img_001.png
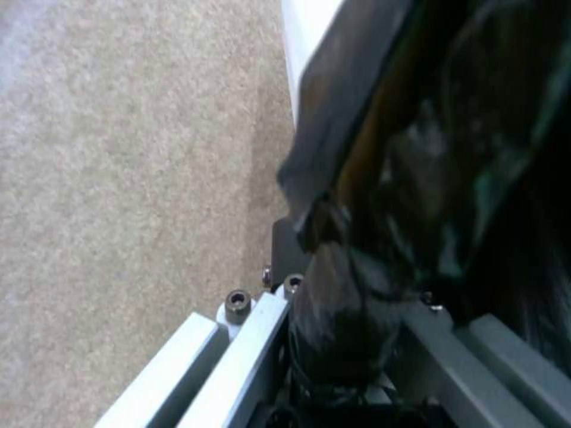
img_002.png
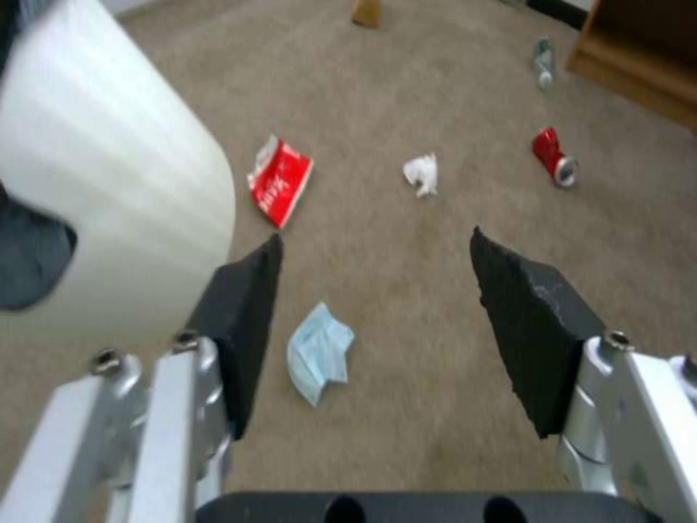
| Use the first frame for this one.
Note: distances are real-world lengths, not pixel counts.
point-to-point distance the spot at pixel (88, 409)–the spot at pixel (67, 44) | 12.4 in |
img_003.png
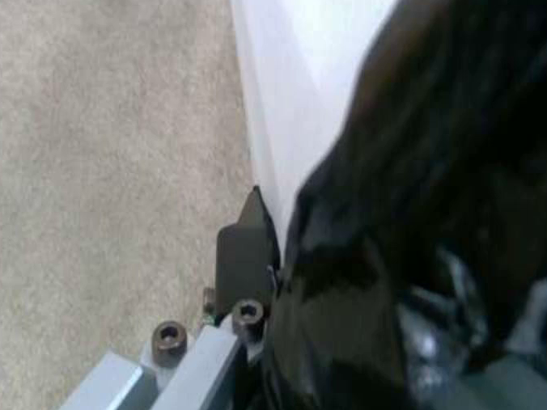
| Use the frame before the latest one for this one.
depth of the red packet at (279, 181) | 28.3 in |
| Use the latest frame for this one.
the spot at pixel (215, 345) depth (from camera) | 3.3 in |
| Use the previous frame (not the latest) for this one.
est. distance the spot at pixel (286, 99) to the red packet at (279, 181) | 10.8 in |
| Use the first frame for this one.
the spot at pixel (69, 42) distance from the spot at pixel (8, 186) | 6.3 in |
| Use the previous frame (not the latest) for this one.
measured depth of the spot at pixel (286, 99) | 36.0 in |
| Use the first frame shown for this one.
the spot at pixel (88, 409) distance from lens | 7.6 in |
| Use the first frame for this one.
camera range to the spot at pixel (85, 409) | 7.6 in |
